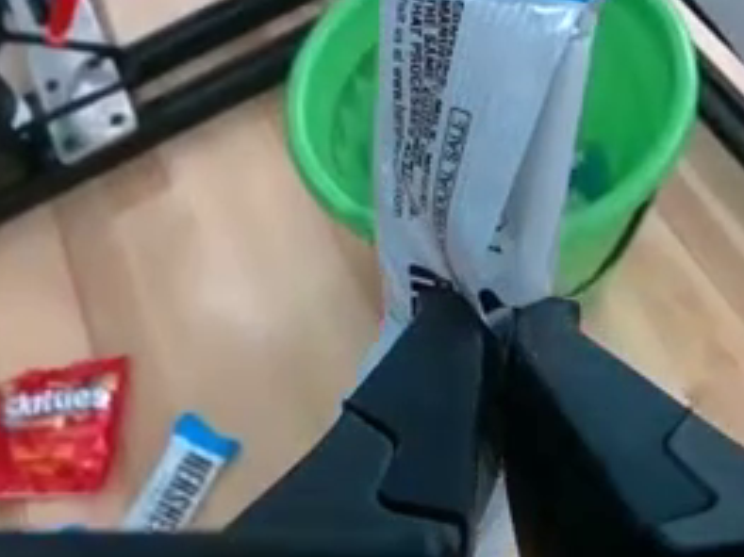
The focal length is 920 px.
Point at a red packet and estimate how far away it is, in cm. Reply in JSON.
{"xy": [49, 411], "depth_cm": 47.0}
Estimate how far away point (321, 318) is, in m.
0.482
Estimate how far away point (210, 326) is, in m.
0.492
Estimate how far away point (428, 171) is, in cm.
10.1
